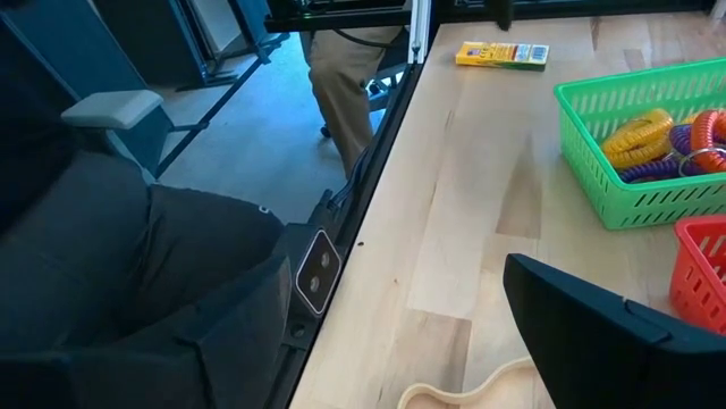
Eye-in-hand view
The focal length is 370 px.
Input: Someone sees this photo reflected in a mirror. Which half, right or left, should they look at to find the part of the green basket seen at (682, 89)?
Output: left
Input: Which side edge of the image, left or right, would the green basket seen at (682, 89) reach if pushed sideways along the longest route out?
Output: left
